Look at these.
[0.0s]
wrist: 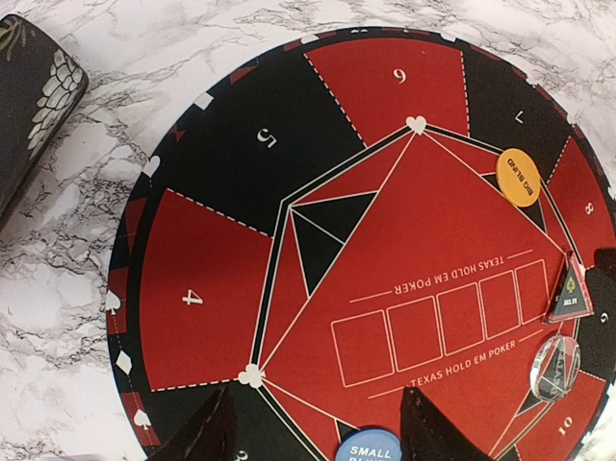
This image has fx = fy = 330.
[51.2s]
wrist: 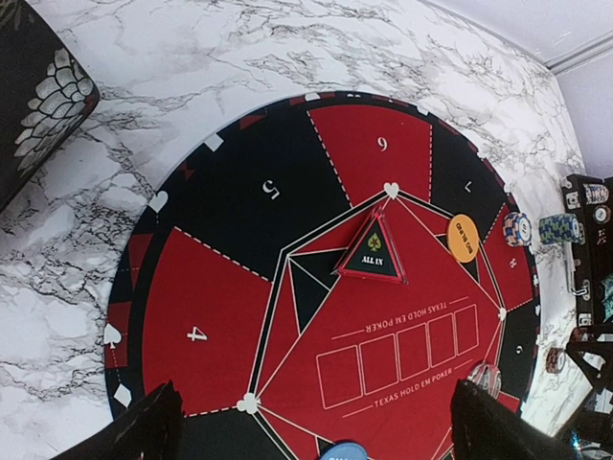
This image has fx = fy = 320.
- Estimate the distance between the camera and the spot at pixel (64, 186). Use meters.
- 0.176 m
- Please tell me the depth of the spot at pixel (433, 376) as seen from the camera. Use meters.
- 0.272 m
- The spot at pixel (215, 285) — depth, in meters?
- 0.209 m
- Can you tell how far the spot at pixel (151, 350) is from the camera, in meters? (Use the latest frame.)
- 0.186 m
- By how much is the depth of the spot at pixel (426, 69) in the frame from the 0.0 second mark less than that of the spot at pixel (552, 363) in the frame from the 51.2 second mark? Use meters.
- 0.130 m
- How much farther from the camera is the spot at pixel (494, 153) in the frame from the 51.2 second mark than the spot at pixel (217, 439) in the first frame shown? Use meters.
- 0.284 m
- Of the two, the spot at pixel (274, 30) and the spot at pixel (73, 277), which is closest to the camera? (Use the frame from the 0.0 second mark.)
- the spot at pixel (73, 277)
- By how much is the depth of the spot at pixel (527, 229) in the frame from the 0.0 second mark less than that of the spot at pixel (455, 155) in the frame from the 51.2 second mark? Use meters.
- 0.097 m
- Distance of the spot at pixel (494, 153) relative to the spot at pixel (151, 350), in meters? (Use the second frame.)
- 0.421 m
